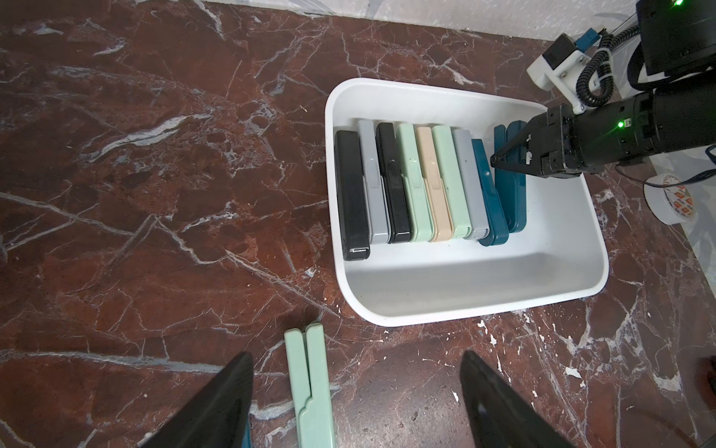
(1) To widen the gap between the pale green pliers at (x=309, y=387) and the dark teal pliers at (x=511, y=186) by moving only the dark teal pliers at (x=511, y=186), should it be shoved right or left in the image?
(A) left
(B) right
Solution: B
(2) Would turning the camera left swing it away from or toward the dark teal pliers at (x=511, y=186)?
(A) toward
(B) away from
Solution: B
